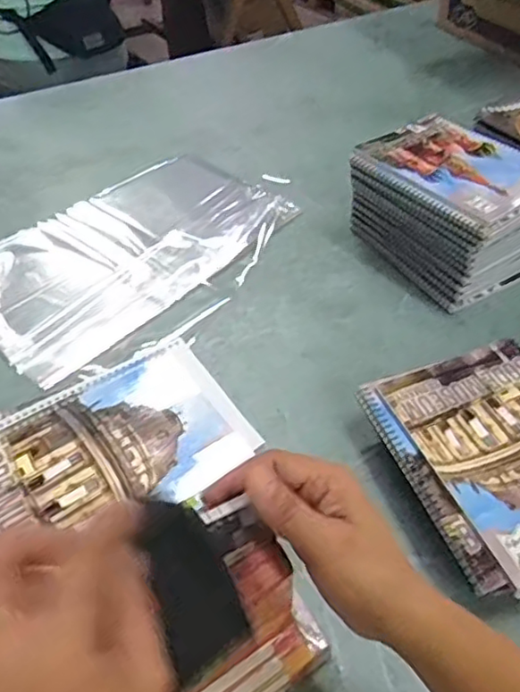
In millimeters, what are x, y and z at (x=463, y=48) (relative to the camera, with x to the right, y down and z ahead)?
(469, -689, 1346)

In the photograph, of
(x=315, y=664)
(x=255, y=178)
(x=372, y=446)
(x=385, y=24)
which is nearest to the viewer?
(x=315, y=664)

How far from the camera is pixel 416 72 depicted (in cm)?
121.4

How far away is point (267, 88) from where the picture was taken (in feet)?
3.74

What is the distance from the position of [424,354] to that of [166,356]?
0.27 m

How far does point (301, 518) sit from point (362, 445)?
0.26 m

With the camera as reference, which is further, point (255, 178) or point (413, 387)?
point (255, 178)

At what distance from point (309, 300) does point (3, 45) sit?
137.5 cm

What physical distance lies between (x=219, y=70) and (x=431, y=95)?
0.42 meters

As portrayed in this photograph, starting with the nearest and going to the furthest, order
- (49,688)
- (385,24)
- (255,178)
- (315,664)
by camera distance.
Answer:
(49,688) → (315,664) → (255,178) → (385,24)

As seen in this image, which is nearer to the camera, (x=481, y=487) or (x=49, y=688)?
(x=49, y=688)

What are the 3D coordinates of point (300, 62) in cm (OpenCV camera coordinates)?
(8.1, -56.8, 120.3)

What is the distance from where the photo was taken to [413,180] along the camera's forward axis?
66.1 cm

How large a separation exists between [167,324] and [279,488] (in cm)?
39.7

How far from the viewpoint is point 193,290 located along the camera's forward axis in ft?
2.40

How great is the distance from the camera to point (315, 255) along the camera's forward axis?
0.77 meters

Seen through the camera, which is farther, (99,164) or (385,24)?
(385,24)

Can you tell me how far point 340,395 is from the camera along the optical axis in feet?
2.03

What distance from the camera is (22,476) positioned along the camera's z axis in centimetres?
50.1

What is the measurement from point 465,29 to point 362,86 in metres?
0.34

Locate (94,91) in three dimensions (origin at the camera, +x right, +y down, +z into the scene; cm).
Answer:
(-30.1, -46.8, 114.5)

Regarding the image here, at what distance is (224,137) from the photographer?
3.313 ft

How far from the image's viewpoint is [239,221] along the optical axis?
80.4 centimetres
